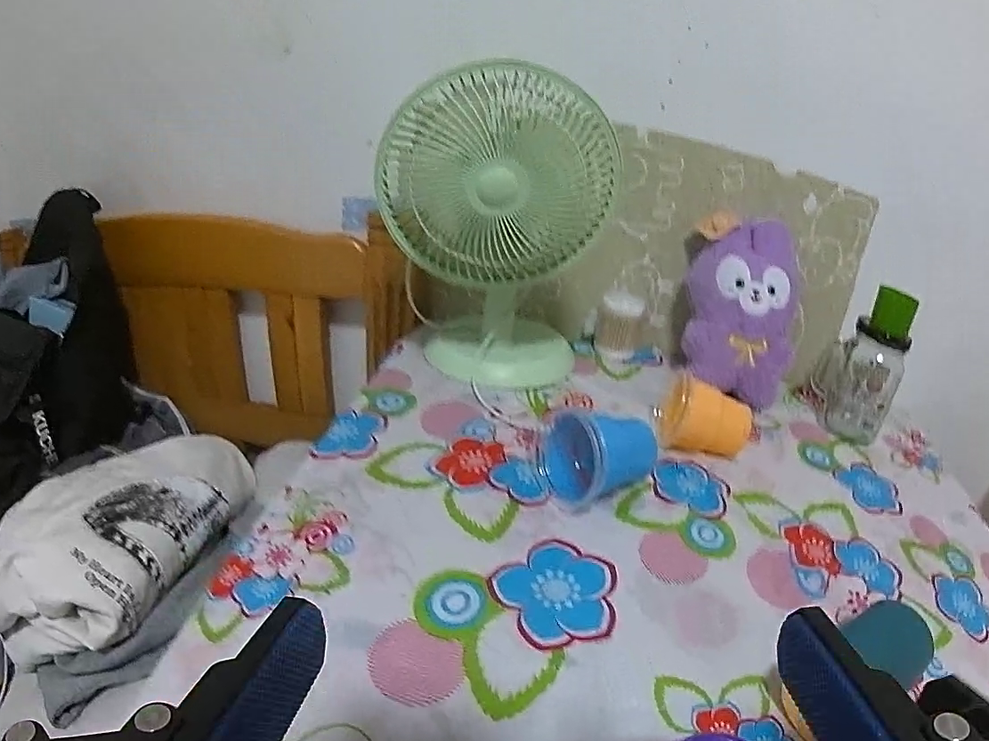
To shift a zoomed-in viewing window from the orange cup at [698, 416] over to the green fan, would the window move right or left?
left
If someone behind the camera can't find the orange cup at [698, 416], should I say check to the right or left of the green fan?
right
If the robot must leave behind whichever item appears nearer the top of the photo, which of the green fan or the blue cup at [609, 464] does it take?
the blue cup
